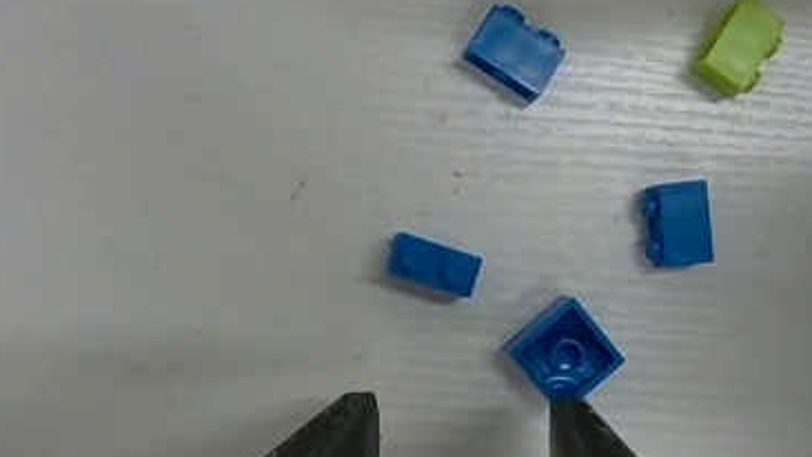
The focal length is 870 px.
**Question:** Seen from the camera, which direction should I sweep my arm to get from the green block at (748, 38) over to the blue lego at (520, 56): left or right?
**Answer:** left

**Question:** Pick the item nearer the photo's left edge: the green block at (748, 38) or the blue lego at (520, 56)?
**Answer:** the blue lego

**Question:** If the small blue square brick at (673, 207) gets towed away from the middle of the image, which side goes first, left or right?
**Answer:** right

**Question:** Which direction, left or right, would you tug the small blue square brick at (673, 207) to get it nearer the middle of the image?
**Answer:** left

